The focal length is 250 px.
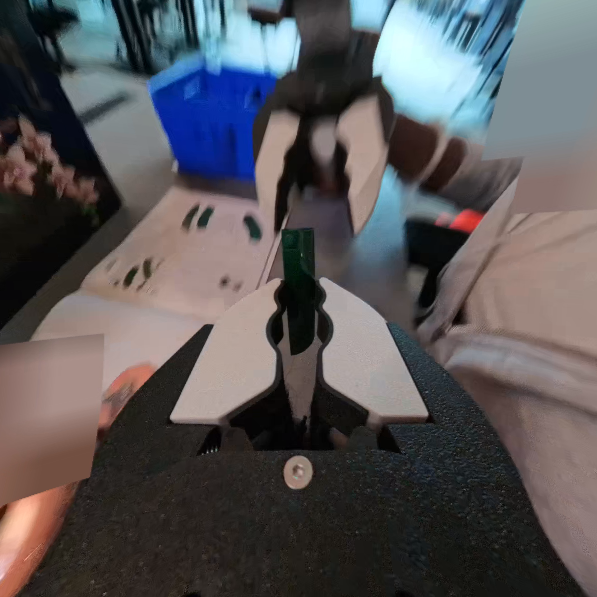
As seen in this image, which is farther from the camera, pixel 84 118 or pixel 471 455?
pixel 84 118

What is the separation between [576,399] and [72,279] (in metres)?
0.39

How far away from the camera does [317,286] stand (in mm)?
118

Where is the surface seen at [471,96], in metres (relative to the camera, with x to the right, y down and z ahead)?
(2.140, -2.502, 3.103)

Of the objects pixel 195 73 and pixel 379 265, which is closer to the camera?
pixel 379 265

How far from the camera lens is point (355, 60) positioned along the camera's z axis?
17.6 cm

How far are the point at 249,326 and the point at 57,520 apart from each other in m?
0.12

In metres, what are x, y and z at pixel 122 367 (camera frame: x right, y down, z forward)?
(-0.147, 0.058, 0.210)

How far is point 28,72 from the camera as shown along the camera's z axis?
0.670 ft

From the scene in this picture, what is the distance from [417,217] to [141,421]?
469 mm

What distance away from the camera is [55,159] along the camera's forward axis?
9.32 inches

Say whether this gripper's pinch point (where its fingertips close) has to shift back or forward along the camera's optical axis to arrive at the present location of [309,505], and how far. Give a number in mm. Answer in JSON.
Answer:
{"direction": "back", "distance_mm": 99}

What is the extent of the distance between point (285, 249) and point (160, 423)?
0.276ft

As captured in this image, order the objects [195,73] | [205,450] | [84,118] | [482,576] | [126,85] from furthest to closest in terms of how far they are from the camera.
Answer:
1. [126,85]
2. [84,118]
3. [195,73]
4. [205,450]
5. [482,576]

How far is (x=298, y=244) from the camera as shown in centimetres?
11.8

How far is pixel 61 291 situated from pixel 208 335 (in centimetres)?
25.7

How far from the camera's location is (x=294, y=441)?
192 mm

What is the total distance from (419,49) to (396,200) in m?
5.18

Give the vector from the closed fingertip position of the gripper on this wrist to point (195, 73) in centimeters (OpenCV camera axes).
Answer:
(-16.4, -34.7, 25.3)

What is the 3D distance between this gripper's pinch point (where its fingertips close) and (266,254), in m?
0.17

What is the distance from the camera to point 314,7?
0.533 feet

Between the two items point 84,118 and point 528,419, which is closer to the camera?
point 528,419

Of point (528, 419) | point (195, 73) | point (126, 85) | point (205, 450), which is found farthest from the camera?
point (126, 85)

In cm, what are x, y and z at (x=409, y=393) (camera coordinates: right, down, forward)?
(3.0, 2.6, 6.9)

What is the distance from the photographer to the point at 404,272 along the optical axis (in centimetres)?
31.0

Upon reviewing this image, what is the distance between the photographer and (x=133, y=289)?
25.5 centimetres

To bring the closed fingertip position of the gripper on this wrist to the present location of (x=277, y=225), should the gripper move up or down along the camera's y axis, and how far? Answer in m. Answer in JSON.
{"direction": "up", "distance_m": 0.040}
